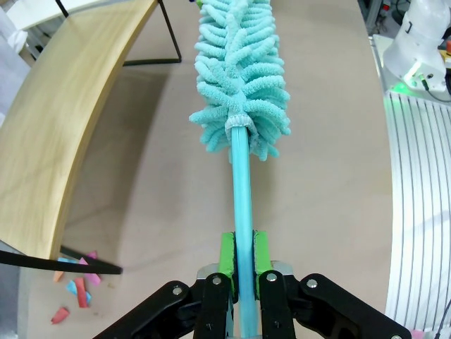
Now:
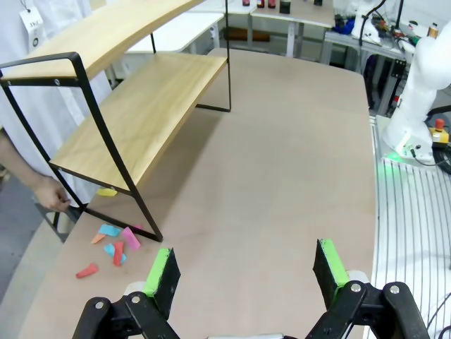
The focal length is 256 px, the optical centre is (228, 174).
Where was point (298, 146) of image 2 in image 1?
hidden
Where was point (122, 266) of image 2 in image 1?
[90, 306]
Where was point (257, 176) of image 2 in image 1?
[227, 157]
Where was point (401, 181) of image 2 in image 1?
[413, 120]
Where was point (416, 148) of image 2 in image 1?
[427, 78]
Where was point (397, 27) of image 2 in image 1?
out of view
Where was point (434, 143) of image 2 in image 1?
[447, 70]
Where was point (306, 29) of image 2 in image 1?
out of view
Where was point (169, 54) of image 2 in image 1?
[83, 13]
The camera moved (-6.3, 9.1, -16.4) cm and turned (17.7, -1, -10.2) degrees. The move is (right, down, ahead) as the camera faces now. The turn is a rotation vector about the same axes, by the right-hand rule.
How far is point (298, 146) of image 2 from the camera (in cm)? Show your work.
Same point in image 1: hidden, so can't triangulate
Estimated depth ~ 59.3 cm
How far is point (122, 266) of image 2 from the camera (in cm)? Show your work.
Same point in image 1: (90, 306)
Lens distortion: too large to triangulate
Estimated depth ~ 42.2 cm
